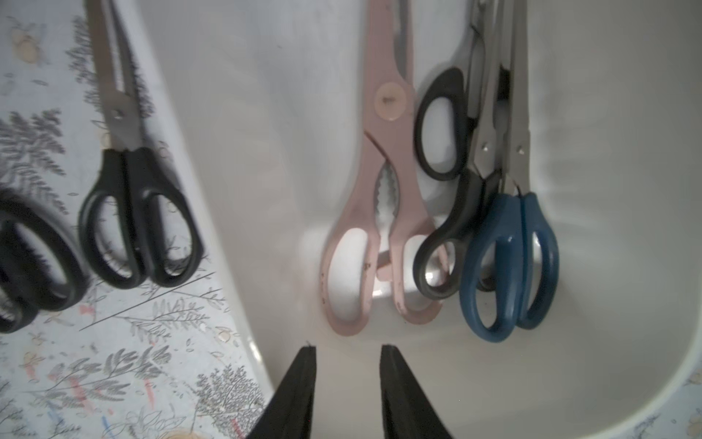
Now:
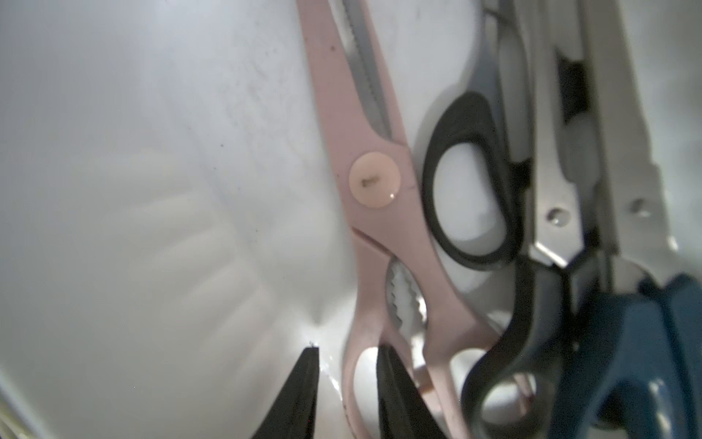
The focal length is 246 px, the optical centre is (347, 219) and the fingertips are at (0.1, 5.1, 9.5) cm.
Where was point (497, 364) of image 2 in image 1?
[438, 234]
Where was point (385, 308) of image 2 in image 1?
[371, 200]
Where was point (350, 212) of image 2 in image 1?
[367, 120]
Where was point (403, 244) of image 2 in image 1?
[397, 149]
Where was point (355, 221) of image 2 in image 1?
[368, 127]
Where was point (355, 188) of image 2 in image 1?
[377, 103]
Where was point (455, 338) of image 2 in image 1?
[412, 226]
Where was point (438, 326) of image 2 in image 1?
[404, 216]
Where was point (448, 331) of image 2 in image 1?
[409, 220]
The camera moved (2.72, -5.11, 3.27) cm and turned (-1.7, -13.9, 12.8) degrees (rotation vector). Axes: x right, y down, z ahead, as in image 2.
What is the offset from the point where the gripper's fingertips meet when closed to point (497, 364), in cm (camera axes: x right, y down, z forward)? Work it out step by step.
In image 1: (438, 234)
Lens distortion: small
Corrected for the turn = (438, 234) rotated by (1.7, 13.9, -12.8) degrees = (514, 198)
Disparity in y = 198 - 364 = -166 px
Pixels from centre = 198 - 219 = -21 px
Depth = (focal length · move down - pixels from centre · move ahead) / disparity = (246 · (-5.11) - (-21) · 3.27) / (-166) = (-1257.06 - (-68.67)) / (-166) = -1188.39 / (-166) = 7.2 cm
Right of the camera ≈ 4.4 cm
Down from the camera ≈ 4.0 cm
Offset = (right, down, depth) - fingertips = (4.4, 4.0, 7.2) - (0.1, 5.1, 9.5) = (4.3, -1.1, -2.3) cm
Between the fingers? no
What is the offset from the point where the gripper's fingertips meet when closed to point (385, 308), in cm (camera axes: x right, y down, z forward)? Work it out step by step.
In image 1: (371, 200)
Lens distortion: small
Corrected for the turn = (371, 200) rotated by (1.7, 13.9, -12.8) degrees = (428, 179)
Disparity in y = 179 - 308 = -129 px
Pixels from centre = 179 - 219 = -40 px
Depth = (focal length · move down - pixels from centre · move ahead) / disparity = (246 · (-5.11) - (-40) · 3.27) / (-129) = (-1257.06 - (-130.8)) / (-129) = -1126.26 / (-129) = 8.7 cm
Right of the camera ≈ 1.3 cm
Down from the camera ≈ 3.0 cm
Offset = (right, down, depth) - fingertips = (1.3, 3.0, 8.7) - (0.1, 5.1, 9.5) = (1.2, -2.1, -0.8) cm
Between the fingers? no
